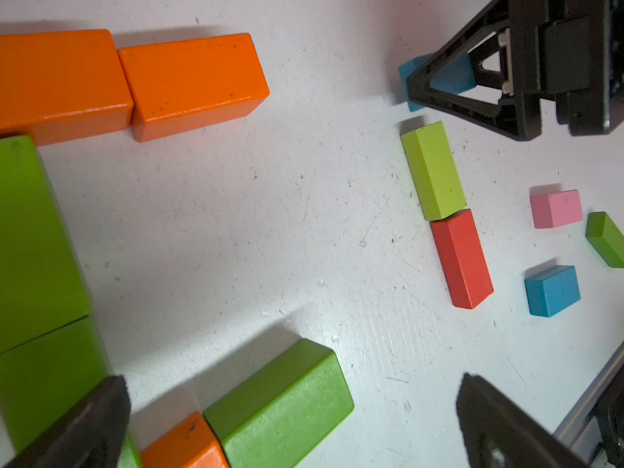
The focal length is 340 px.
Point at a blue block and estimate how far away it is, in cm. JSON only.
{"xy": [550, 287], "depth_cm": 28.2}
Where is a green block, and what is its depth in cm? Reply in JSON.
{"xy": [275, 416], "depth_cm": 14.1}
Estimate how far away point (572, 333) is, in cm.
31.6
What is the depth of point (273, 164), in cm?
18.4
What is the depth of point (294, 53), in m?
0.200
